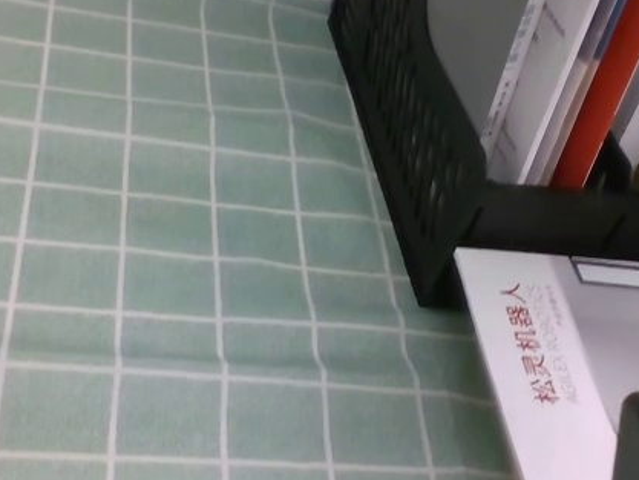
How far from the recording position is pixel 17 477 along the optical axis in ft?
1.26

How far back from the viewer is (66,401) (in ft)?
1.35

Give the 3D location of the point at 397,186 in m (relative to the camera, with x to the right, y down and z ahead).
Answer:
(0.045, -0.031, 0.537)

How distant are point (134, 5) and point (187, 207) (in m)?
0.18

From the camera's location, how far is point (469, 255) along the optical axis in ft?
1.49

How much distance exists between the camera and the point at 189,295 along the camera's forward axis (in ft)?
1.53

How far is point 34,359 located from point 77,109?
174 millimetres

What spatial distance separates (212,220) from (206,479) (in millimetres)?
154

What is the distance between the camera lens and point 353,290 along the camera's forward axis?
0.49 m

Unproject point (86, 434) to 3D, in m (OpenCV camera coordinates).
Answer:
(-0.099, 0.083, 0.402)

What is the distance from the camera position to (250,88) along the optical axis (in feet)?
1.93

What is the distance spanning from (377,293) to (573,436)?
5.55 inches

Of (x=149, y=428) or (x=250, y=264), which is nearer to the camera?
(x=149, y=428)

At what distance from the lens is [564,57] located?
0.40 metres

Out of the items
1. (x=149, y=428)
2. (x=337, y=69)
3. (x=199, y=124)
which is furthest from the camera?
(x=337, y=69)

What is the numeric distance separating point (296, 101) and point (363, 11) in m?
0.07

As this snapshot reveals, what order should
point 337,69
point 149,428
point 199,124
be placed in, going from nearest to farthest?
1. point 149,428
2. point 199,124
3. point 337,69

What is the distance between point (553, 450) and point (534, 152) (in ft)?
0.46

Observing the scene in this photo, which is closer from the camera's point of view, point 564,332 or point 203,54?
point 564,332

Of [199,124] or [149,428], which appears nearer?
[149,428]

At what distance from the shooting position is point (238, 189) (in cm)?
52.6

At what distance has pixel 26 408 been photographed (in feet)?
1.32

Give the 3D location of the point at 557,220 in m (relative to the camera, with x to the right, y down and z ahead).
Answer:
(0.117, -0.010, 0.458)
